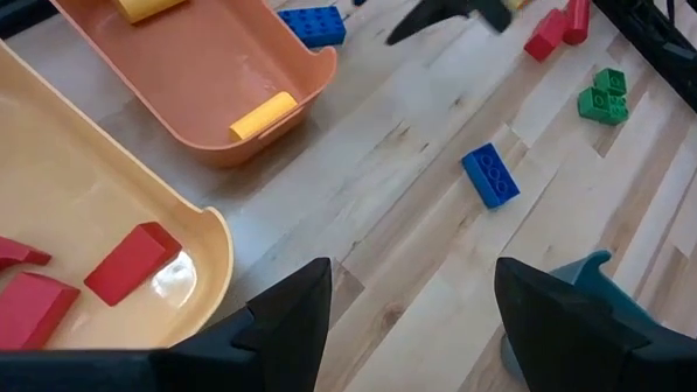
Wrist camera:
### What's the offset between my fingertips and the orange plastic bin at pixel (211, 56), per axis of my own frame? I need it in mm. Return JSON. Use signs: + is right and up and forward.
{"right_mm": -166, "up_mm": 74, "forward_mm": 283}

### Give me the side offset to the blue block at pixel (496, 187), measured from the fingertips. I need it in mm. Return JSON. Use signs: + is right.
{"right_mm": 114}

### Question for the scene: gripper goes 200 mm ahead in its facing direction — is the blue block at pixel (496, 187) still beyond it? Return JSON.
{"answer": true}

